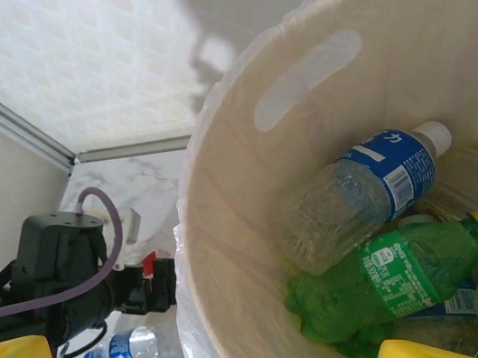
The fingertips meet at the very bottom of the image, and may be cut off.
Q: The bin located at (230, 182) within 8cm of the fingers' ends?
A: No.
